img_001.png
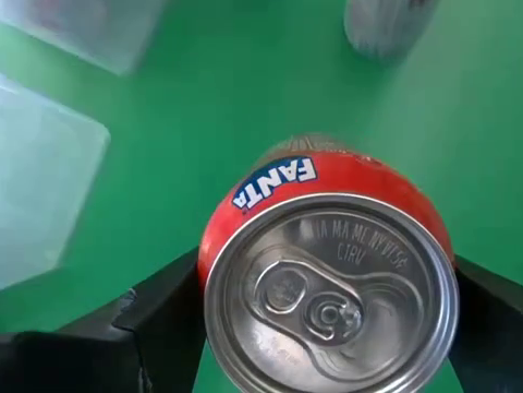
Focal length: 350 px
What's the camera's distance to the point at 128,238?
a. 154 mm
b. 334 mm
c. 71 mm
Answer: b. 334 mm
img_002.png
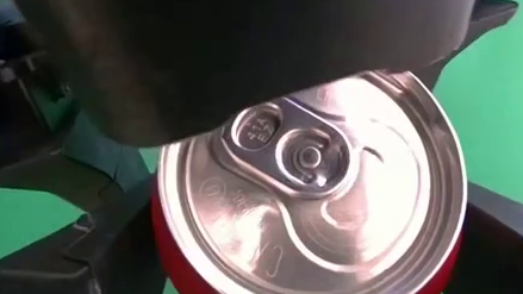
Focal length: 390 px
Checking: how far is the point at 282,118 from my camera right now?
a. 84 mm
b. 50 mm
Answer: a. 84 mm
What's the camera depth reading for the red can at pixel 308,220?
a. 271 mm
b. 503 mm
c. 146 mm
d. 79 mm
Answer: d. 79 mm
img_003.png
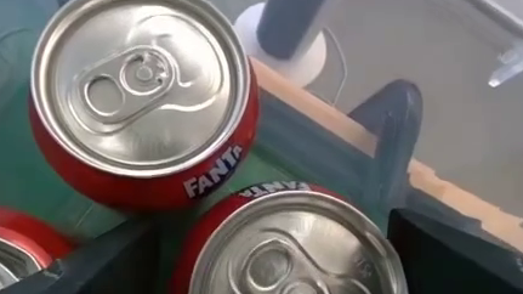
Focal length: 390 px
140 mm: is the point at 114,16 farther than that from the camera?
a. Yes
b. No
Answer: b. No
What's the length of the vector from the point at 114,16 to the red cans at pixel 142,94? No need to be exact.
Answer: 23 mm
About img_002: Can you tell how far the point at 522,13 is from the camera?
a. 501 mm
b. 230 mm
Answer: b. 230 mm
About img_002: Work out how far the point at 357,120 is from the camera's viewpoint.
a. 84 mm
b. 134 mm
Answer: a. 84 mm
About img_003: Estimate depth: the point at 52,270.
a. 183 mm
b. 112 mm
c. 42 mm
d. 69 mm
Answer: d. 69 mm
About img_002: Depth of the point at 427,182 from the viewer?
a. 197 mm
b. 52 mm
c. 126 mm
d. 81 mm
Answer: d. 81 mm
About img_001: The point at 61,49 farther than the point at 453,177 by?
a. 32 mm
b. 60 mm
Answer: b. 60 mm
